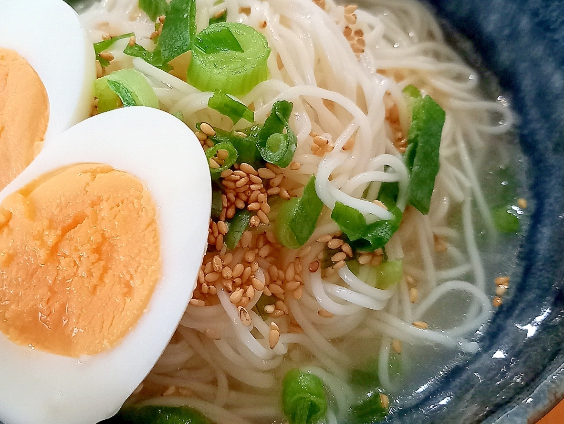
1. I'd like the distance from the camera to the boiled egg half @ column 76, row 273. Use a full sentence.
From the viewpoint of this photo, the boiled egg half @ column 76, row 273 is 11.9 centimeters away.
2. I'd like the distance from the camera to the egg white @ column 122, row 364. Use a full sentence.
From the viewpoint of this photo, the egg white @ column 122, row 364 is 11.6 centimeters away.
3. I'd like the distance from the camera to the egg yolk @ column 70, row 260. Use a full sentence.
From the viewpoint of this photo, the egg yolk @ column 70, row 260 is 11.9 centimeters away.
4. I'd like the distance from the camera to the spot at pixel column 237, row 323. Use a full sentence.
From the viewpoint of this photo, the spot at pixel column 237, row 323 is 13.6 centimeters away.
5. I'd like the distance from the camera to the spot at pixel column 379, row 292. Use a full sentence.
From the viewpoint of this photo, the spot at pixel column 379, row 292 is 14.5 centimeters away.
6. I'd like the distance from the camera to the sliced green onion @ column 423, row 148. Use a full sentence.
From the viewpoint of this photo, the sliced green onion @ column 423, row 148 is 15.1 centimeters away.
